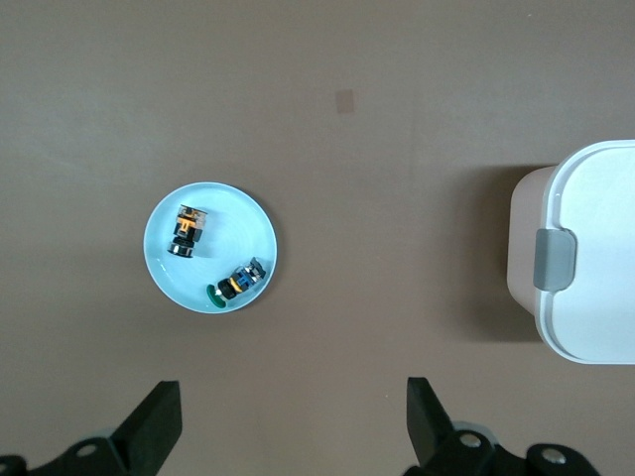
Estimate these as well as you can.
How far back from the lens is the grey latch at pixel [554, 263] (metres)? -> Roughly 0.383 metres
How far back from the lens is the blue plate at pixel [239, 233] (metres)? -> Roughly 0.543 metres
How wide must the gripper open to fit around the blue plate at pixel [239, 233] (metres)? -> Roughly 0.185 metres
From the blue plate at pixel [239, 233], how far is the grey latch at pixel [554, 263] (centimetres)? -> Roughly 38.5 centimetres
